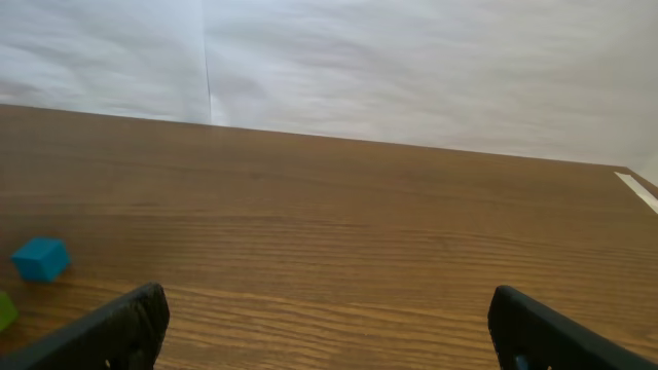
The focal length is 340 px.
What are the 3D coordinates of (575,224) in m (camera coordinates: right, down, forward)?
(0.341, 0.050, 0.460)

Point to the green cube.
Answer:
(4, 307)

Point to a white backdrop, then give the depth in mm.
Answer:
[412,71], 571 mm

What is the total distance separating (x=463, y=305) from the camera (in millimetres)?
320

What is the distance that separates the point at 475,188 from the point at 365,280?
27.9 cm

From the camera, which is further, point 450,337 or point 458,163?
point 458,163

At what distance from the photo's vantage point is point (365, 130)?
63.3 centimetres

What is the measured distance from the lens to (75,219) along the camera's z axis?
1.236 ft

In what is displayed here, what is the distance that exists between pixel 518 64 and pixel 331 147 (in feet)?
1.124

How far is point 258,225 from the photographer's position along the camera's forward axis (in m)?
0.397

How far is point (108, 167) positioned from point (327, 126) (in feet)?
1.181

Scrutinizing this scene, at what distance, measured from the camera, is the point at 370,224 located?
0.418m

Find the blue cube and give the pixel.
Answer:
[42, 258]

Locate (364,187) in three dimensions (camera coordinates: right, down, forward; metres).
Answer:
(0.054, -0.001, 0.493)

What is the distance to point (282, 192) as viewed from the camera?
46.3 cm

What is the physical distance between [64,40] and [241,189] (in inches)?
17.08

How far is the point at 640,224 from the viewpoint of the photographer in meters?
0.475

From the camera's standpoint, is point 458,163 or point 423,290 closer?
point 423,290

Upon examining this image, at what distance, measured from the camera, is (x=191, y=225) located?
1.268 ft
